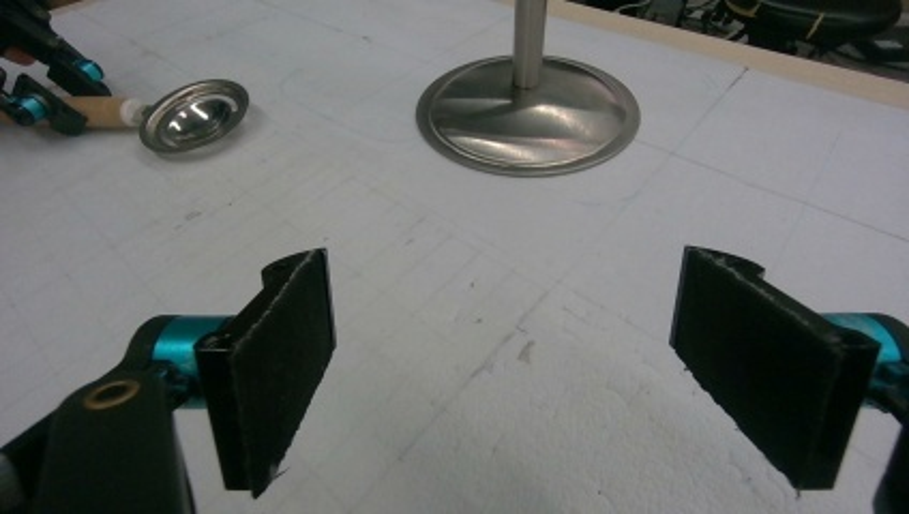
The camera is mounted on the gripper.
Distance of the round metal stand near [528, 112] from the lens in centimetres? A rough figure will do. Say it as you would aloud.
twenty-nine centimetres
